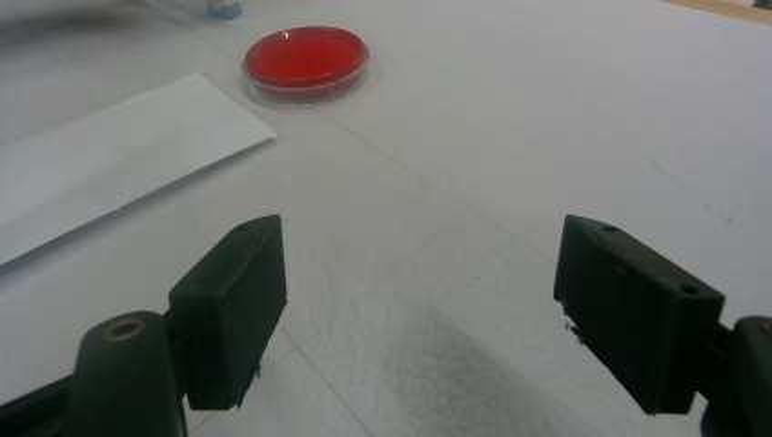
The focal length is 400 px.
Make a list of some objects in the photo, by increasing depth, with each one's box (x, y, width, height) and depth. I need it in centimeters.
white paper sheet: [0, 75, 275, 189], 19.5 cm
red petri dish: [244, 25, 126, 75], 24.3 cm

